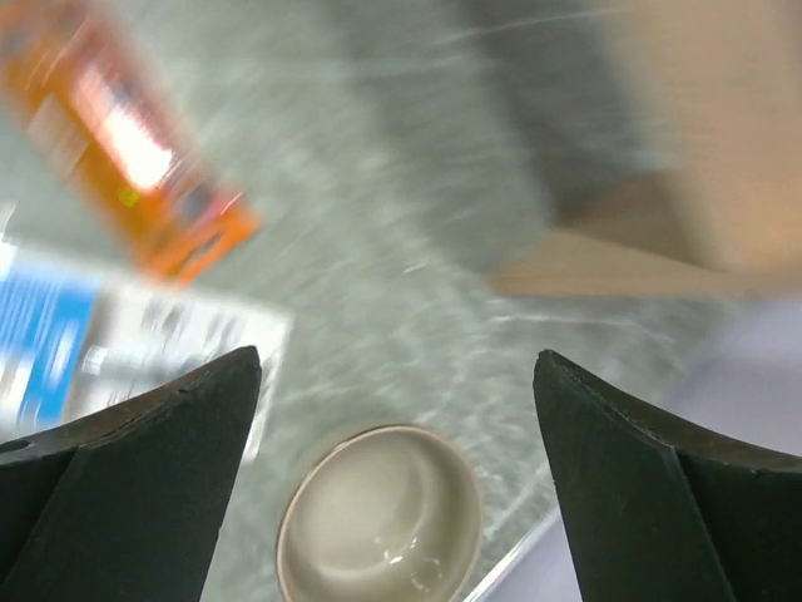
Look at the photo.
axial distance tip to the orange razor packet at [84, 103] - 19 cm
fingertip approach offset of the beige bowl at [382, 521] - 3 cm
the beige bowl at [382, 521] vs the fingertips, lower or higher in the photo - Lower
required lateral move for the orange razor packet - Left
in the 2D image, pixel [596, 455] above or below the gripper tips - Below
